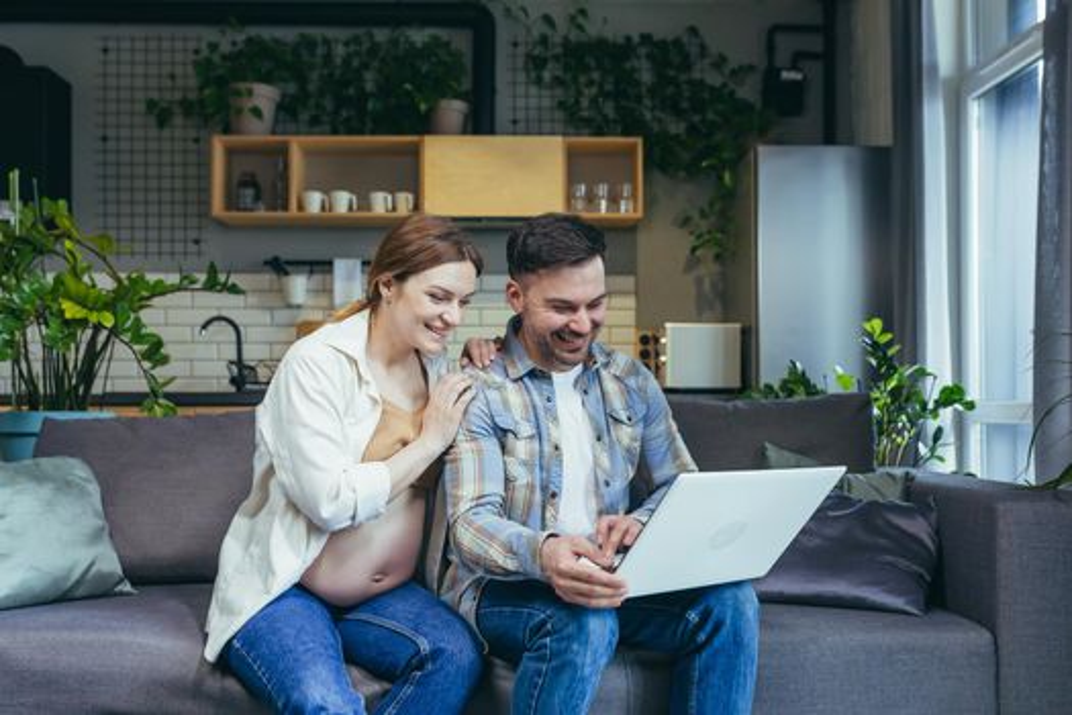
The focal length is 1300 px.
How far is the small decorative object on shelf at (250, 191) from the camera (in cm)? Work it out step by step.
Opposite edges: (248, 170), (248, 211)
Physical span ≈ 17.5 cm
Span in the image = 211 - 170 = 41 px
Distance from the camera = focal length * physical span / span in the image = 1300 * 17.5 / 41 = 554.9 cm
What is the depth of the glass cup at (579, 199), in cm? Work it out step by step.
Opposite edges: (579, 181), (579, 213)
Physical span ≈ 13.4 cm
Span in the image = 213 - 181 = 32 px
Distance from the camera = focal length * physical span / span in the image = 1300 * 13.4 / 32 = 544.4 cm
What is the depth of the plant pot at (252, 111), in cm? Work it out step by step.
Opposite edges: (255, 82), (255, 135)
Physical span ≈ 22.8 cm
Span in the image = 135 - 82 = 53 px
Distance from the camera = focal length * physical span / span in the image = 1300 * 22.8 / 53 = 559.2 cm
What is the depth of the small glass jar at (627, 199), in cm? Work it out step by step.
Opposite edges: (626, 181), (625, 214)
Physical span ≈ 14.3 cm
Span in the image = sqrt((626 - 625)^2 + (214 - 181)^2) = 33 px
Distance from the camera = focal length * physical span / span in the image = 1300 * 14.3 / 33 = 563.3 cm
